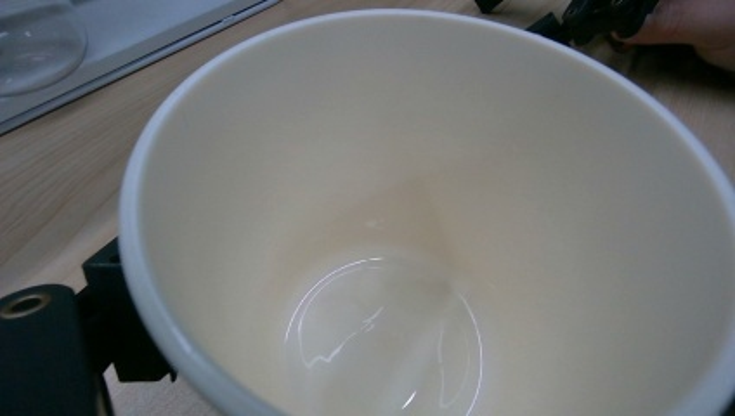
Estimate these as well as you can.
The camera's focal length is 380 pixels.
How far back from the lens is the spot at (80, 61)? (in centimetres)
Depth: 20.4 centimetres.
camera to the spot at (61, 231) distance pls
(in centimetres)
The spot at (61, 231) sits about 16.0 centimetres away.
Measure the straight-line distance from the spot at (697, 103) to the spot at (283, 307). (in centimetres)
I'd say 27.9 centimetres.
Which object lies further away from the lens, the spot at (56, 224) or the spot at (347, 307)?
It's the spot at (56, 224).
For this photo, is the spot at (75, 175) or the spot at (697, 103) closer to the camera?
The nearer one is the spot at (75, 175).
how far between the spot at (347, 307) and the spot at (61, 231)
(in centimetres)
Estimated: 12.9 centimetres.
Looking at this photo, what's the depth of the spot at (283, 307)? (in centimetres)
It's about 12.6 centimetres away.
